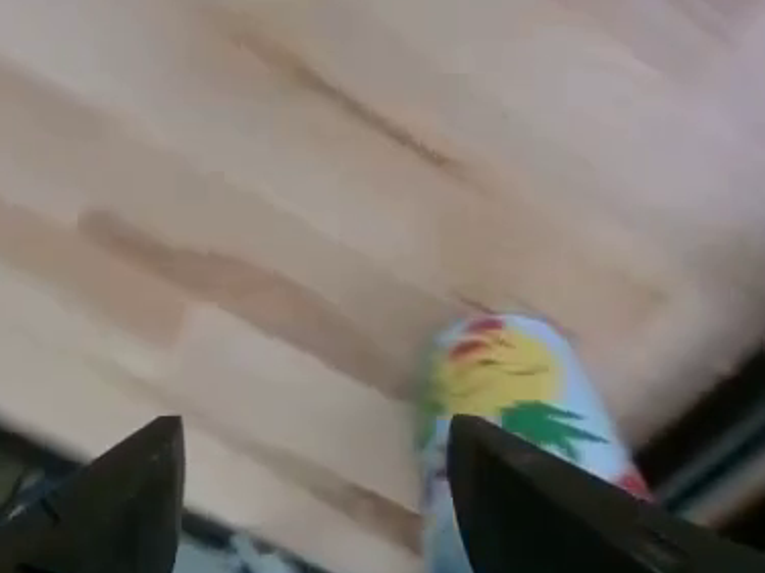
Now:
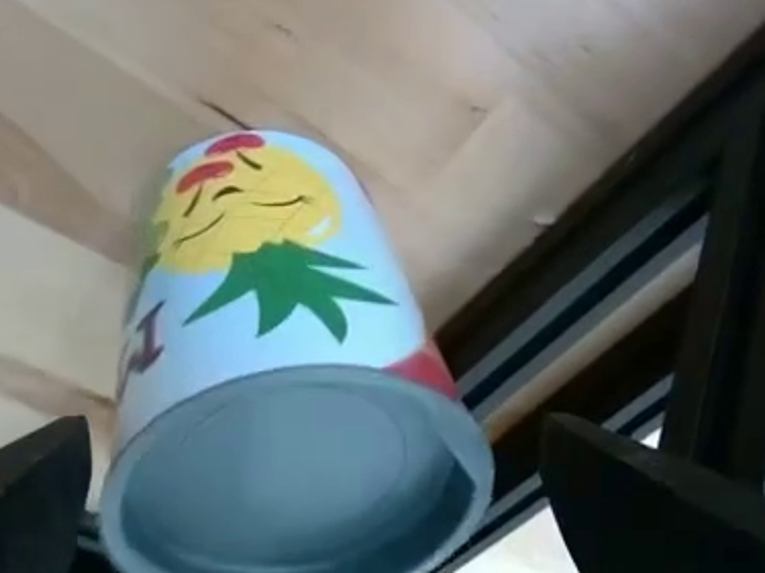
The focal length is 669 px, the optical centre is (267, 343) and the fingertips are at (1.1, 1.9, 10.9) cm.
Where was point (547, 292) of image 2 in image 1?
[726, 426]
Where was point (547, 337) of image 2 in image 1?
[726, 463]
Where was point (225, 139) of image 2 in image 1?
[476, 322]
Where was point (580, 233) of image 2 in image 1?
[751, 381]
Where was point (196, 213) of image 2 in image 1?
[466, 376]
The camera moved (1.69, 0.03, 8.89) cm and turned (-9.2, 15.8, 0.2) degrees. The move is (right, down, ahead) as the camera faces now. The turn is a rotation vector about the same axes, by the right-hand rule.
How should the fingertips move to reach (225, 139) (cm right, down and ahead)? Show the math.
Match in image 1: (476, 322)
Lens distortion: small
With the camera's turn undone = (476, 322) rotated by (9.2, -15.8, -0.2) degrees = (286, 215)
Shift in y = 215 − 139 = 76 px
Pixels from centre = 215 − 343 = -128 px
Depth = (focal length × move down − pixels from centre × move ahead) / shift = (669 × 0.03 − (-128) × 8.89) / 76 = (20.07 − (-1137.92)) / 76 = 1157.99 / 76 = 15.2 cm
Right of the camera = (x − centre x) × depth / focal length = (225 − 267) × 15.2 / 669 = -1.0 cm
Down from the camera = (y − centre y) × depth / focal length = (139 − 343) × 15.2 / 669 = -4.6 cm
From the fingertips = (right, down, depth) − fingertips = (-1.0, -4.6, 15.2) − (1.1, 1.9, 10.9) = (-2.1, -6.5, 4.3) cm
If I closed now, would that point be between the fingertips? no
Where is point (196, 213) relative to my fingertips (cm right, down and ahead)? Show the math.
Match in image 1: (466, 376)
Lens distortion: small
With the camera's turn undone = (466, 376) rotated by (9.2, -15.8, -0.2) degrees = (276, 268)
Shift in x = 276 − 196 = 80 px
Pixels from centre = 276 − 267 = 9 px
Depth = (focal length × move right − pixels from centre × move ahead) / shift = (669 × 1.69 − 9 × 8.89) / 80 = (1130.61 − 80.01) / 80 = 1050.6 / 80 = 13.1 cm
Right of the camera = (x − centre x) × depth / focal length = (196 − 267) × 13.1 / 669 = -1.4 cm
Down from the camera = (y − centre y) × depth / focal length = (213 − 343) × 13.1 / 669 = -2.5 cm
From the fingertips = (right, down, depth) − fingertips = (-1.4, -2.5, 13.1) − (1.1, 1.9, 10.9) = (-2.5, -4.4, 2.2) cm
If I closed now, would that point be between the fingertips? no
